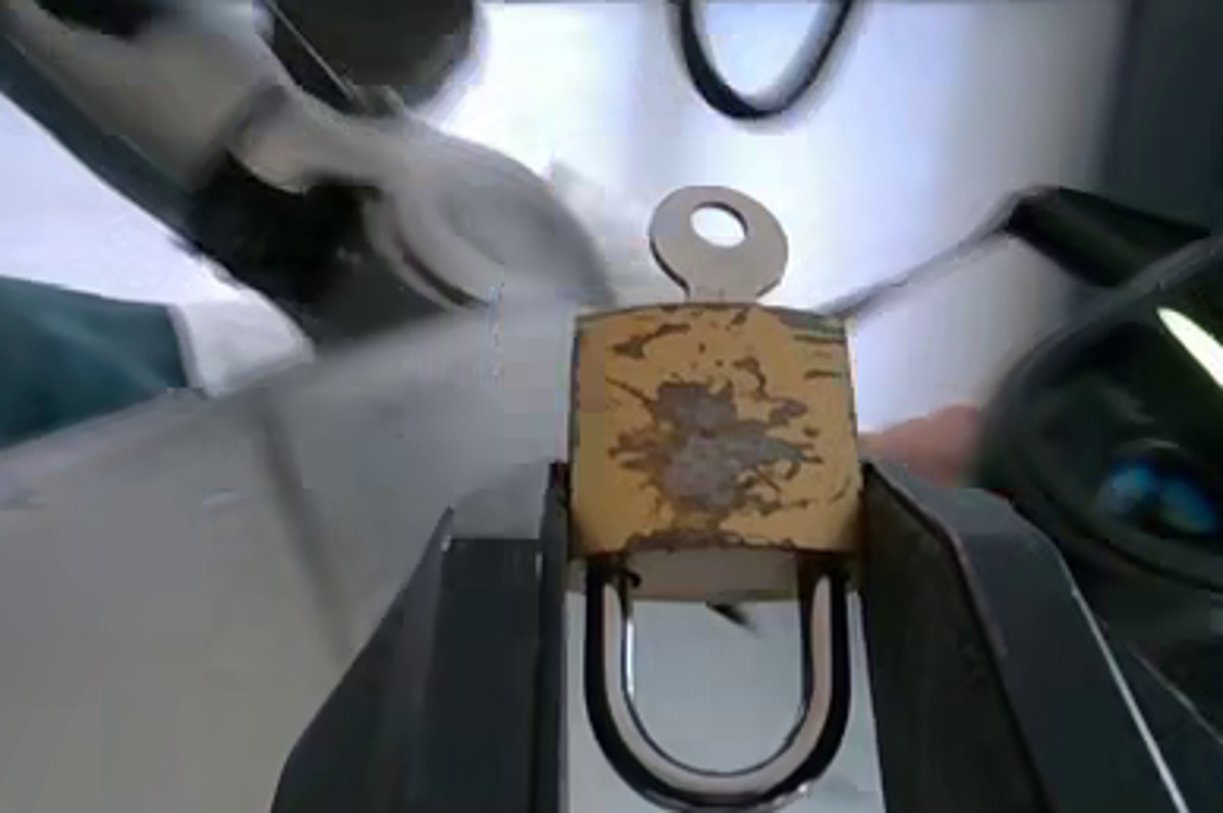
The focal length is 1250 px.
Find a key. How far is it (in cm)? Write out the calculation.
Location: (717, 244)
Edges: (650, 244), (786, 244)
Size in pixels = 786 - 650 = 136 px
True size ≈ 1.3 cm
Distance from the camera = focal length * true size / size in pixels = 1250 * 1.3 / 136 = 11.9 cm
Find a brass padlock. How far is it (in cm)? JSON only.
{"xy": [710, 423], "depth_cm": 9.9}
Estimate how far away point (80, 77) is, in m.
0.343
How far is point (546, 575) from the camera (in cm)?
8.3
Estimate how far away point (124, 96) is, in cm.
34.5
